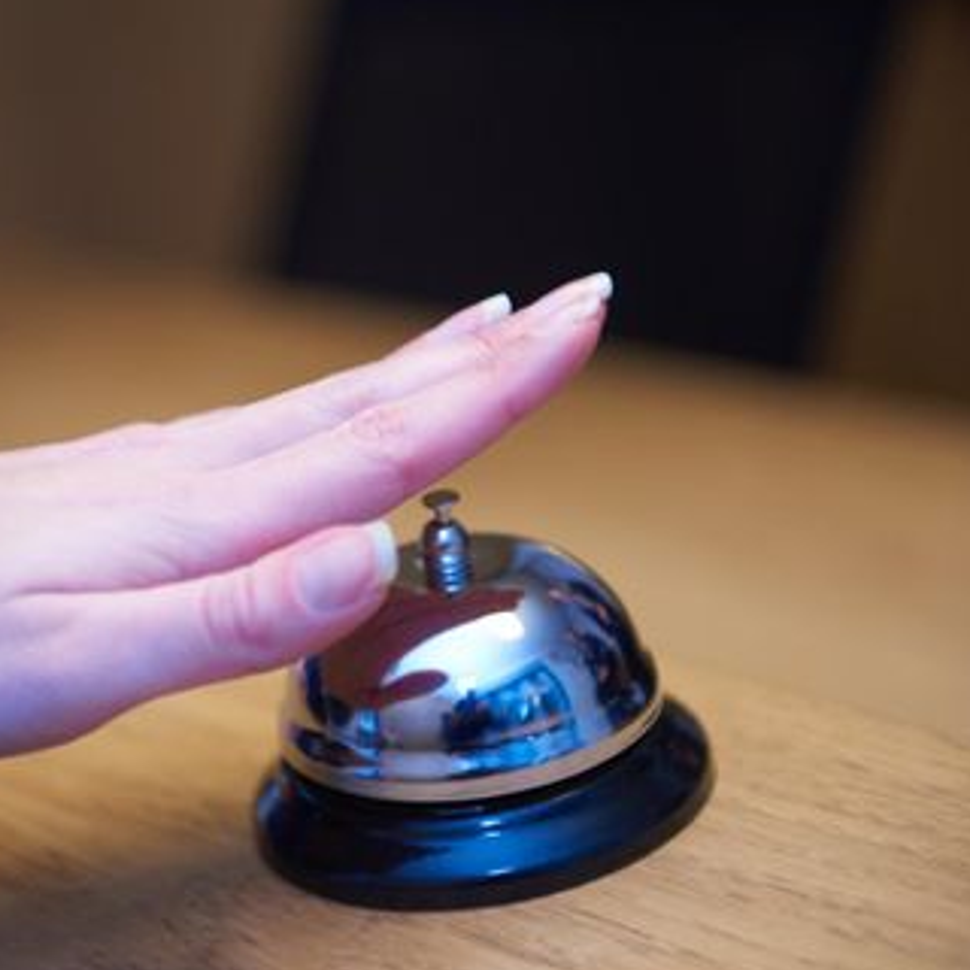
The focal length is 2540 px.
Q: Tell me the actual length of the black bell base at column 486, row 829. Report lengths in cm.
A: 8.3 centimetres
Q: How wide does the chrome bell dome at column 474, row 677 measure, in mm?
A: 69 millimetres
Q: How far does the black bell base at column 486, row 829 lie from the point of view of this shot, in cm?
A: 47.1 centimetres
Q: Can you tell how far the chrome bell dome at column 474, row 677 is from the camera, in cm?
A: 47.1 centimetres
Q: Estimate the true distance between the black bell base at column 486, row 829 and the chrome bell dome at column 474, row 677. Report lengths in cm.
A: 2.8 centimetres
